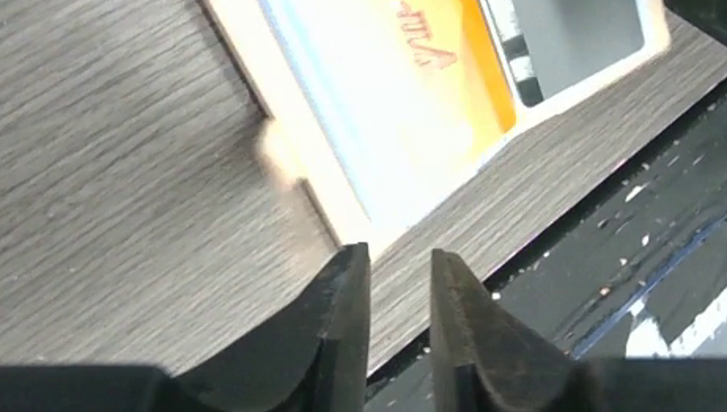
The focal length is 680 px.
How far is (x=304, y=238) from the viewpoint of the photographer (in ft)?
0.754

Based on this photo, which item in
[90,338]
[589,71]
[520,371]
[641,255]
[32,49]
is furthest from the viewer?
[641,255]

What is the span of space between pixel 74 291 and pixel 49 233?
19 millimetres

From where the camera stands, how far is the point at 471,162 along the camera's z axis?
24.5cm

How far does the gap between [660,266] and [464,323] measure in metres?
0.272

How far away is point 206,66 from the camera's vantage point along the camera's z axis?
198 mm

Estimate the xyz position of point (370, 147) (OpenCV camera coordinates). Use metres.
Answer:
(0.003, -0.019, 0.221)

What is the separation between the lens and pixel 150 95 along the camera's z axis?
0.193 metres

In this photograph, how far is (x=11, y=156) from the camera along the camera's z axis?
0.592 feet

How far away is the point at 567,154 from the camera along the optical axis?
28.2cm

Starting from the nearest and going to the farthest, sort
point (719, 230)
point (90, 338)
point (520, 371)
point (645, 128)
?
point (520, 371) → point (90, 338) → point (645, 128) → point (719, 230)

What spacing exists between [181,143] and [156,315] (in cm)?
5.3

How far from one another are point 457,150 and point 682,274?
178 mm

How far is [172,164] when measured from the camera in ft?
0.660

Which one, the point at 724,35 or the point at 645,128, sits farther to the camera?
the point at 645,128

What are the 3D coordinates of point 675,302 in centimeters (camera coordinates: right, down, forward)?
(16.4, 5.0, 34.6)

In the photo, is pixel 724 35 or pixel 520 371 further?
pixel 724 35

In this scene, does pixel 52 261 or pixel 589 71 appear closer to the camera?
pixel 52 261

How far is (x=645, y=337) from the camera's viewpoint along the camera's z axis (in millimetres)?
340

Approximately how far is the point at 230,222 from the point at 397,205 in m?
0.057

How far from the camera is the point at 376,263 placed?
0.811 ft

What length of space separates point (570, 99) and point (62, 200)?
186 mm

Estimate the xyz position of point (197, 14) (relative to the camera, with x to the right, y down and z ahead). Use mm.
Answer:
(-47, -54, 193)
